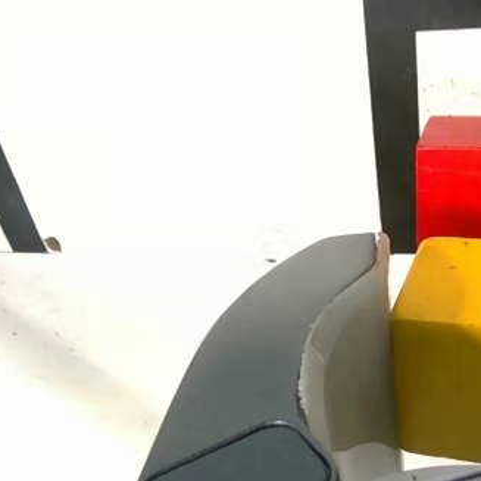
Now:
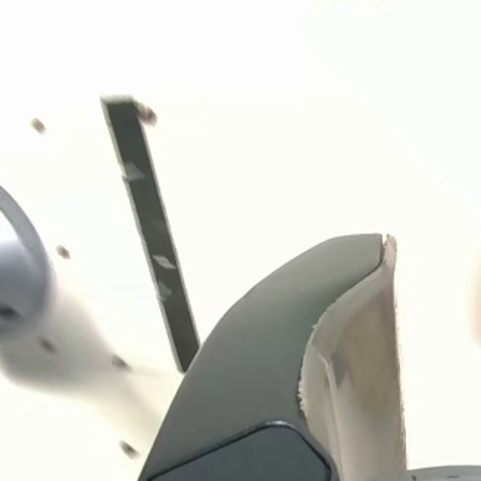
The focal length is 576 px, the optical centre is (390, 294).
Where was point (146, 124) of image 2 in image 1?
out of view
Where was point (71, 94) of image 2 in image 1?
out of view
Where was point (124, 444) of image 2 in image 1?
out of view
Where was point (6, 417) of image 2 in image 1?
out of view
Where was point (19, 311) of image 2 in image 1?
out of view
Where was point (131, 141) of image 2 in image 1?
out of view
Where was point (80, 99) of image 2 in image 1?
out of view
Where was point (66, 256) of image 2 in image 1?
out of view
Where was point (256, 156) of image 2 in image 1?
out of view
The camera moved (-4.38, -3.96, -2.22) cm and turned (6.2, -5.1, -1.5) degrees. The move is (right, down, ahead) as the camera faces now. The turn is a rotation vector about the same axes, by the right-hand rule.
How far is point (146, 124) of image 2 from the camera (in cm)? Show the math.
Same point in image 1: out of view, so can't triangulate
Depth ~ 26.3 cm
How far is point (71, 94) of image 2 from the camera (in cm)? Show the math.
Same point in image 1: out of view, so can't triangulate
Depth ~ 26.6 cm
